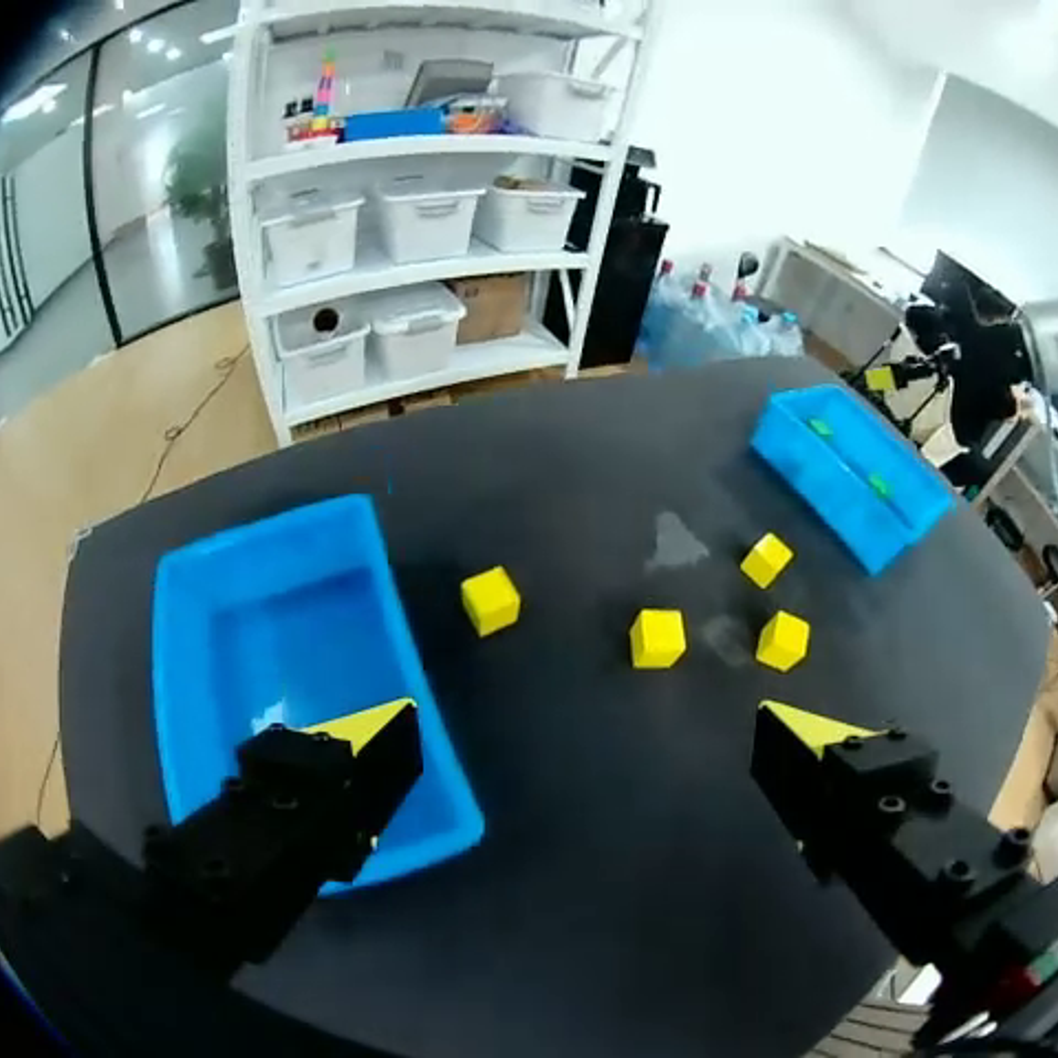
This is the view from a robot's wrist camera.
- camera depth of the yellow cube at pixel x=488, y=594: 12.2 inches.
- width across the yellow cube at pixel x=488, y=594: 1.4 inches.
